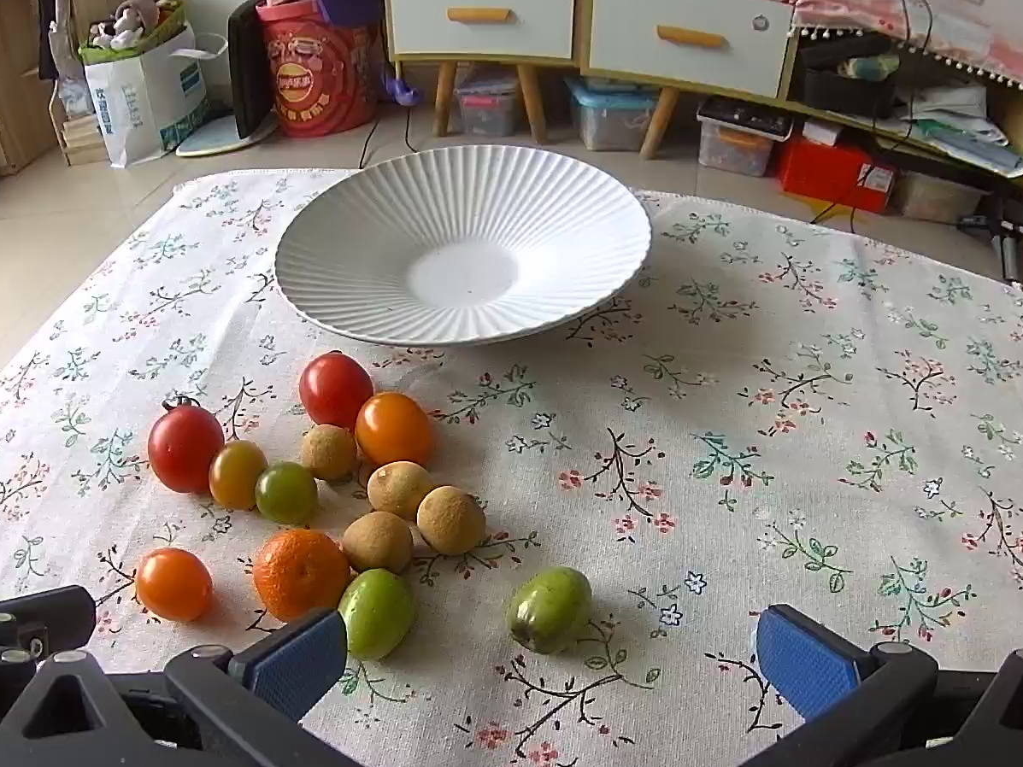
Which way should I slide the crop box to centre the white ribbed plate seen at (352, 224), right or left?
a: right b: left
b
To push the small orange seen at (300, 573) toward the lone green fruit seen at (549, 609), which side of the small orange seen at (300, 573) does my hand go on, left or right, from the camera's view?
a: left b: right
a
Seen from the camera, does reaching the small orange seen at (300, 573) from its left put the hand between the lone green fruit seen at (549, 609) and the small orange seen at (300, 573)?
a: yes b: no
b
